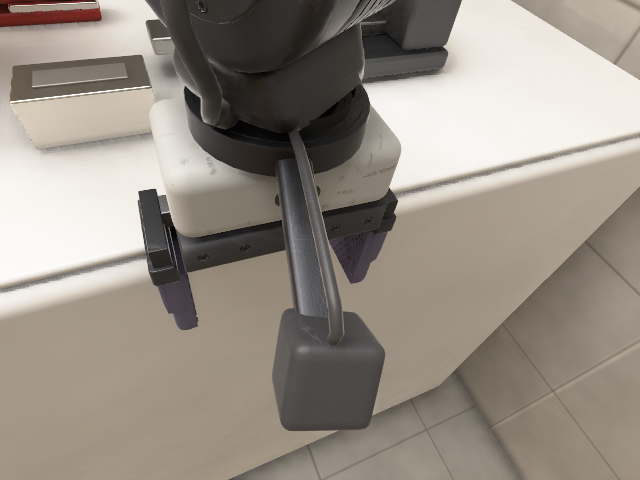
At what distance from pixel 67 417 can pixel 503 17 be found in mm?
707

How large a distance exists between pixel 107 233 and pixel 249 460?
2.414ft

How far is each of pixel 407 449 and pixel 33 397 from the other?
0.900 meters

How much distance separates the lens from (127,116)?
0.970 feet

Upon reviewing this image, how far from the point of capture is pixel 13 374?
272 millimetres

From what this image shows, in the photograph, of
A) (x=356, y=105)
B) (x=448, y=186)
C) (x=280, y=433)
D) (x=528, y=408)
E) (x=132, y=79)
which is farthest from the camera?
(x=528, y=408)

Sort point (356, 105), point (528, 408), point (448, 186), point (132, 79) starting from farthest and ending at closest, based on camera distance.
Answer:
point (528, 408)
point (448, 186)
point (132, 79)
point (356, 105)

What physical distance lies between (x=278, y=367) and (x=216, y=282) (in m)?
0.192

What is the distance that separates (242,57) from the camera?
3.96 inches

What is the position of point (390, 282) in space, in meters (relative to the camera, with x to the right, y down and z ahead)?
(0.074, 0.045, 0.410)

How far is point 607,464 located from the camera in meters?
0.723

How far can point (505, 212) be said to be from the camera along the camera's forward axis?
0.392 metres

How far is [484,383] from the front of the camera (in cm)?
100.2

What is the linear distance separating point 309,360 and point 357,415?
21 mm

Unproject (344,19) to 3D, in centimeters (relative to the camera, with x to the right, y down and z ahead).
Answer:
(0.6, -5.4, 9.6)

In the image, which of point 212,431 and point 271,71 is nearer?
point 271,71

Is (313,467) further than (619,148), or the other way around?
(313,467)

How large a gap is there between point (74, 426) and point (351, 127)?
1.318 feet

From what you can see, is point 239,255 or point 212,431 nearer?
point 239,255

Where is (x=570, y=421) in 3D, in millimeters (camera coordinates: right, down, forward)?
(498, 361, 778)

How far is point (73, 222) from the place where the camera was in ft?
0.824

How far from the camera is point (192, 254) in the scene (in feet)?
0.523

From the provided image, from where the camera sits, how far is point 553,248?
0.545m
